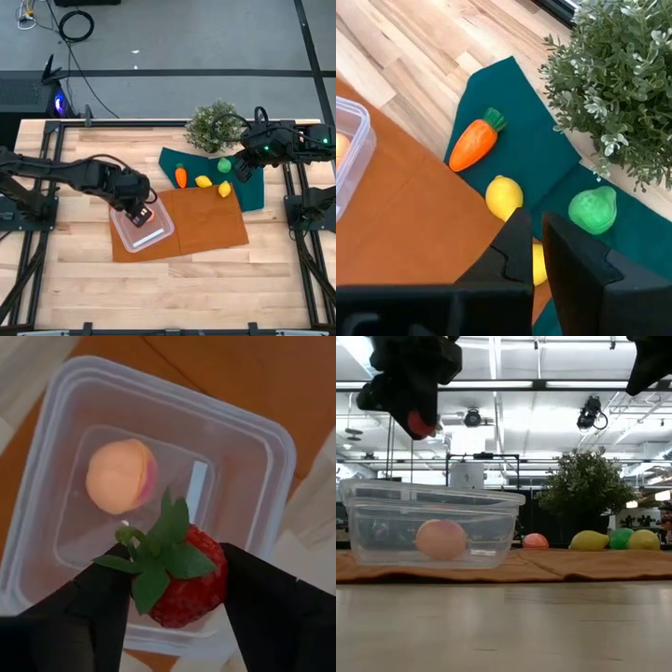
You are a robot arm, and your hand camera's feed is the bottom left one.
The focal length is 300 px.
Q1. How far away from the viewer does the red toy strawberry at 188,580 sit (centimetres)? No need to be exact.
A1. 9 centimetres

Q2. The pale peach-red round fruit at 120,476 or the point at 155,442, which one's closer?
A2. the pale peach-red round fruit at 120,476

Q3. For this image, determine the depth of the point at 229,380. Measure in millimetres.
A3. 266 millimetres

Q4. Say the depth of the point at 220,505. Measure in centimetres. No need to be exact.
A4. 28 centimetres

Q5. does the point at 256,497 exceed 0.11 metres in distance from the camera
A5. yes

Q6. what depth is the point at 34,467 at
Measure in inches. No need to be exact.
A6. 7 inches

